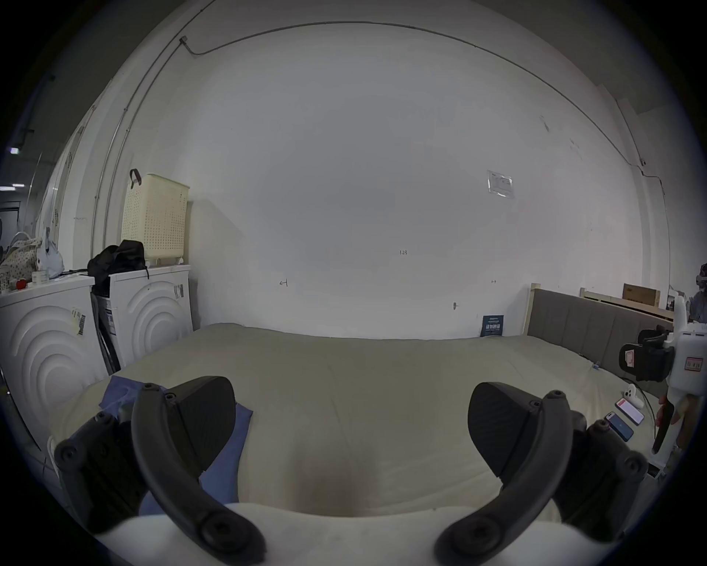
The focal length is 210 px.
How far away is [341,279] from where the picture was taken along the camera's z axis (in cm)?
110.0

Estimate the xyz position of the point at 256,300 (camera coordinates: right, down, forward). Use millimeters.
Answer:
(-558, 97, 1113)

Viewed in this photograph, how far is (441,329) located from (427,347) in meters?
0.240

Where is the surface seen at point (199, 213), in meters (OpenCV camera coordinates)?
(-0.995, -0.452, 1.050)

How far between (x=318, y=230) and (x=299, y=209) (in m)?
0.157

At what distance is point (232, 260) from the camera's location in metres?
1.088

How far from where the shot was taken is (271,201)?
1049 mm

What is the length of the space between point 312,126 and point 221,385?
1.355m

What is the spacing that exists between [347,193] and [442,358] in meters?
0.941

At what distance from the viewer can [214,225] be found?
1.063 metres

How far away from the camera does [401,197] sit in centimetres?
105.3

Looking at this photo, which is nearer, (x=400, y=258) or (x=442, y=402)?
(x=442, y=402)

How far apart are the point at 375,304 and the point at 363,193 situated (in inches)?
23.62

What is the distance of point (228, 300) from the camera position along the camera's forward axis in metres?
1.115

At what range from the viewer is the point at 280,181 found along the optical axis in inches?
40.76

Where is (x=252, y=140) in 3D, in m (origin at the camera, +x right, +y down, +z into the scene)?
(-0.629, -0.892, 0.996)

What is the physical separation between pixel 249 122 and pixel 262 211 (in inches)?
26.48

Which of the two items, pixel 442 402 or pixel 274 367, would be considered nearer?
pixel 442 402

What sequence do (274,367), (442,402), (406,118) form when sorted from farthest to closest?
1. (406,118)
2. (274,367)
3. (442,402)

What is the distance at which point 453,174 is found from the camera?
1038 millimetres

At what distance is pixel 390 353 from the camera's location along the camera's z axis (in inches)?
34.65

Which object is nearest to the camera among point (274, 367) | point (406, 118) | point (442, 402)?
point (442, 402)
